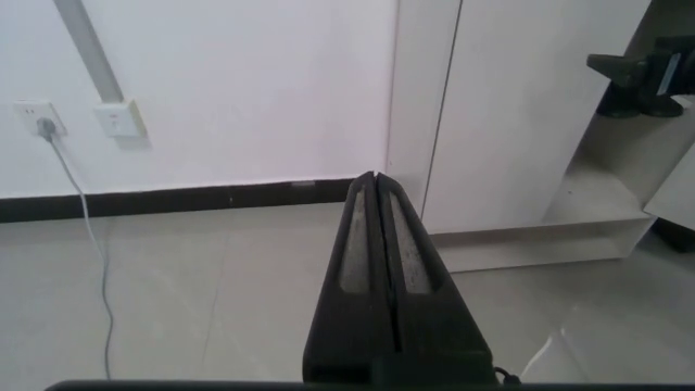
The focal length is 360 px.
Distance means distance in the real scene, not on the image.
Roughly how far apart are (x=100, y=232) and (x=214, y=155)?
300 millimetres

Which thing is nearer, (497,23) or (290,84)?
(497,23)

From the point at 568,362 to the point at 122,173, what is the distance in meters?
0.898

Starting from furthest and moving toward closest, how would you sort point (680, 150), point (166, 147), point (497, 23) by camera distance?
1. point (166, 147)
2. point (680, 150)
3. point (497, 23)

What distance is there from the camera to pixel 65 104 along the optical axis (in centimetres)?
62.8

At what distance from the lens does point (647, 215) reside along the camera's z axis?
24.72 inches

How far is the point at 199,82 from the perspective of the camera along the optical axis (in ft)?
2.073

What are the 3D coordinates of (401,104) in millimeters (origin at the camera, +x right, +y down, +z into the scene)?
(99, -168, 611)

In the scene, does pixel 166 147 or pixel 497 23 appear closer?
pixel 497 23

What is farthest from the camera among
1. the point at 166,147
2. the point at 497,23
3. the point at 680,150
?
the point at 166,147

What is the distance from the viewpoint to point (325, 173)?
0.776m

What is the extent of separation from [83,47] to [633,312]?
106.2cm

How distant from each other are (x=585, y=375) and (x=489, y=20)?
1.827ft

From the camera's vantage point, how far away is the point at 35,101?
619 mm

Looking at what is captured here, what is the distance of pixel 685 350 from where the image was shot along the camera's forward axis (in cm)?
59.4

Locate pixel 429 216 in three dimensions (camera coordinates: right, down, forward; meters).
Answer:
(0.138, 0.024, 0.570)

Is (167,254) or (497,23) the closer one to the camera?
(497,23)

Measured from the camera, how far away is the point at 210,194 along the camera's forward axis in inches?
30.25

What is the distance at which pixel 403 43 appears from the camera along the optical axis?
0.562m

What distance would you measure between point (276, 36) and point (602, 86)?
49.5 cm

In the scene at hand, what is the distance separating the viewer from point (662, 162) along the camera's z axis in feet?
1.933

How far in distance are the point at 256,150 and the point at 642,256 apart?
0.839 m

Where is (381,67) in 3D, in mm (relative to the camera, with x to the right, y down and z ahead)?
(70, -246, 648)
